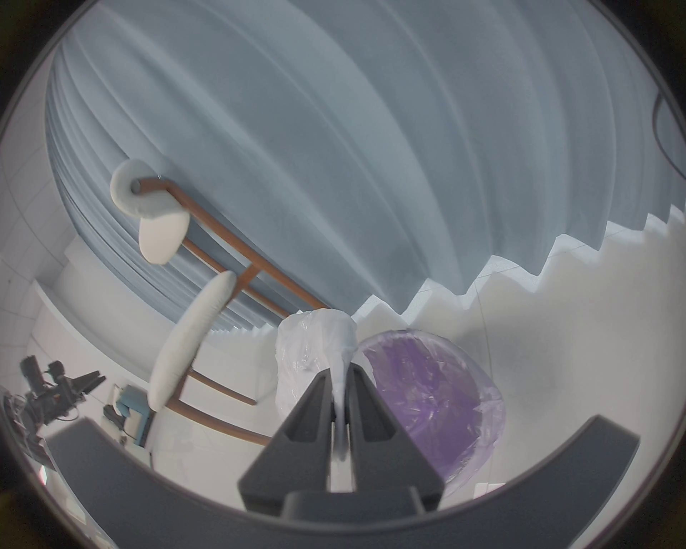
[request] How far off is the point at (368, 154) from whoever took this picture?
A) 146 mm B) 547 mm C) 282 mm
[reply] C
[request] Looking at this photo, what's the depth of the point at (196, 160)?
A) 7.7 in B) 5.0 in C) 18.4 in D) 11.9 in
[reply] D
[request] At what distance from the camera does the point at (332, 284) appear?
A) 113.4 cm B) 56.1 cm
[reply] B
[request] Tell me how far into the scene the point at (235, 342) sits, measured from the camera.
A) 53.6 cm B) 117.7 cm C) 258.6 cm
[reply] B
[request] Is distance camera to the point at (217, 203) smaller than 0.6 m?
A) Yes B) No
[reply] A
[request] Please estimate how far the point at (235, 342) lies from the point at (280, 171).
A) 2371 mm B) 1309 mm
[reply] B
